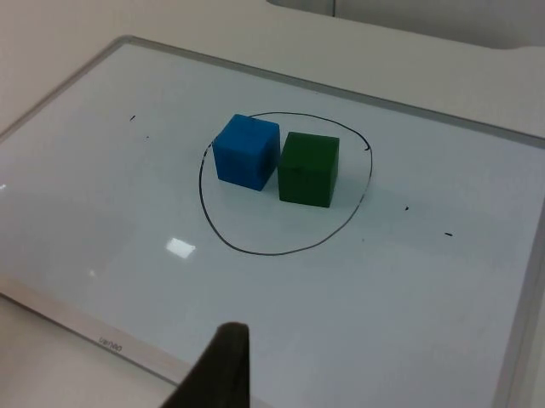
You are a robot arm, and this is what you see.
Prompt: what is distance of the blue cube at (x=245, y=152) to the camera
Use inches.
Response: Around 19.2 in.

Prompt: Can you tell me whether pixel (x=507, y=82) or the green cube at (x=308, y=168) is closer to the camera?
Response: The green cube at (x=308, y=168) is nearer.

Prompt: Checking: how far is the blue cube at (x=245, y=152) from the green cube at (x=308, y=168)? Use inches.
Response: Around 2.5 in.

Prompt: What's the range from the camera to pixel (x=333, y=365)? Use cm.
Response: Pixel (x=333, y=365) sits about 39.6 cm away.

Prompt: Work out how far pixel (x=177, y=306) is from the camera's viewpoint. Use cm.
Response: Roughly 43.8 cm from the viewpoint.

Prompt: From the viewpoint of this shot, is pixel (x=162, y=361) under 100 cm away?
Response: yes

